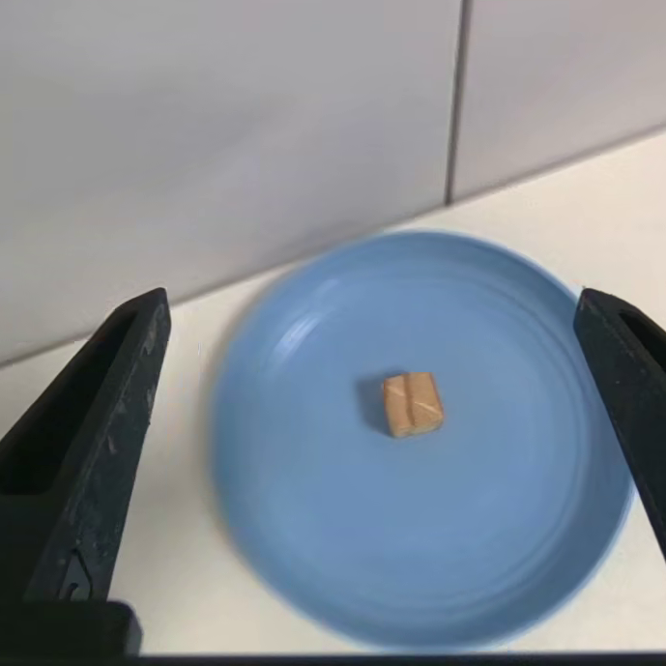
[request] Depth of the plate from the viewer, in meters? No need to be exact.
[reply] 0.31 m.
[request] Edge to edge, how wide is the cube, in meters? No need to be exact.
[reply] 0.03 m.
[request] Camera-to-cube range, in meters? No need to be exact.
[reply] 0.31 m.
